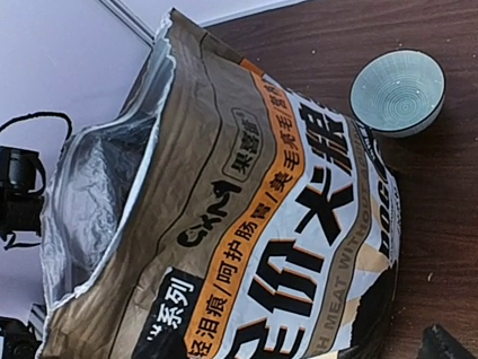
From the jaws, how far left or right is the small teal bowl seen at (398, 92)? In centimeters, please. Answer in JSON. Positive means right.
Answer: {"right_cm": 12.2}
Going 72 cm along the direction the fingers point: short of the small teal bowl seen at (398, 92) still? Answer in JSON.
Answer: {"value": false}
